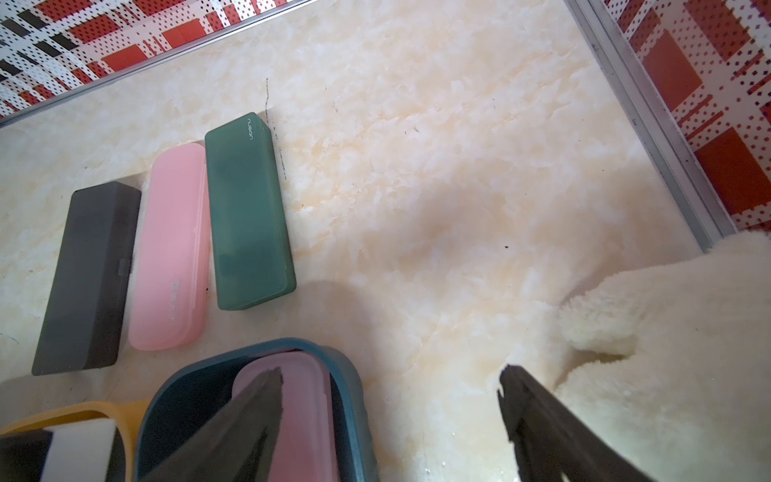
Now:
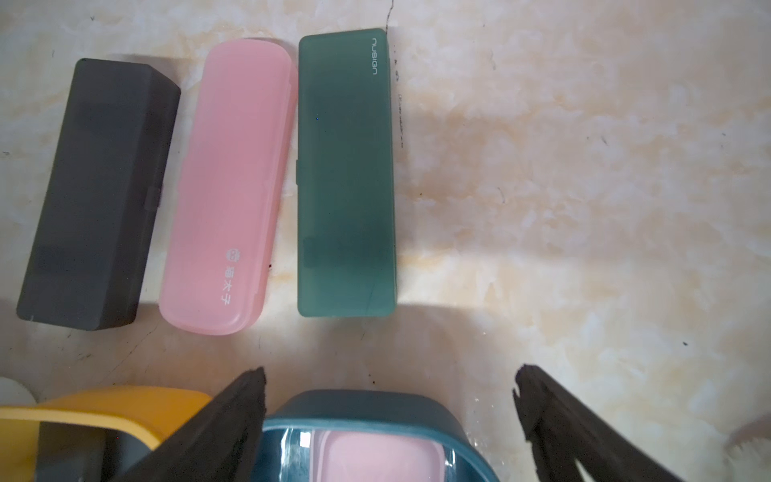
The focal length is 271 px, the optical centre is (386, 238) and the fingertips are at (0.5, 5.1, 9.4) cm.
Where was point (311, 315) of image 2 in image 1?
[231, 308]
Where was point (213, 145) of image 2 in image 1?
[159, 217]
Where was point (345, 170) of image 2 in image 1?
[241, 204]
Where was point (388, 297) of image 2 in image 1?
[280, 278]
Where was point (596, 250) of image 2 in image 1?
[427, 202]
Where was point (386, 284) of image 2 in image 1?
[278, 270]
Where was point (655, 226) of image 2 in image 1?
[463, 172]
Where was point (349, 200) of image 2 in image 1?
[246, 222]
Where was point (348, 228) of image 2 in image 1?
[248, 240]
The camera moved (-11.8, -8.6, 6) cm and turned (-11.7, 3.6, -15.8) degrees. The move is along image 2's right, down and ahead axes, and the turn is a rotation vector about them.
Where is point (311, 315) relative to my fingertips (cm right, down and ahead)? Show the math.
Same point in image 1: (231, 308)
Lens distortion: small
With the camera's turn undone = (231, 308) rotated by (11.7, -3.6, 15.8) degrees = (204, 206)
Shift in y = 206 - 315 = -109 px
Pixels from centre = 206 - 238 = -32 px
Depth = (focal length * move down - pixels from centre * move ahead) / shift = (271 * (-8.6) - (-32) * 6) / (-109) = (-2330.6 - (-192)) / (-109) = -2138.6 / (-109) = 19.6 cm
Right of the camera ≈ -5.5 cm
Down from the camera ≈ 5.2 cm
From the fingertips = (right, down, depth) - fingertips = (-5.5, 5.2, 19.6) - (0.5, 5.1, 9.4) = (-6.0, 0.1, 10.2) cm
Is that point where the fingertips would close? no
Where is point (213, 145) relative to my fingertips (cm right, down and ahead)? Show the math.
Same point in image 1: (159, 217)
Lens distortion: small
With the camera's turn undone = (159, 217) rotated by (11.7, -3.6, 15.8) degrees = (137, 85)
Shift in x = 137 - 213 = -76 px
Pixels from centre = 137 - 386 = -249 px
Depth = (focal length * move right - pixels from centre * move ahead) / shift = (271 * (-11.8) - (-249) * 6) / (-76) = (-3197.8 - (-1494)) / (-76) = -1703.8 / (-76) = 22.4 cm
Right of the camera ≈ -14.4 cm
Down from the camera ≈ -7.2 cm
From the fingertips = (right, down, depth) - fingertips = (-14.4, -7.2, 22.4) - (0.5, 5.1, 9.4) = (-14.9, -12.3, 13.0) cm
Is that point where the fingertips would close? no
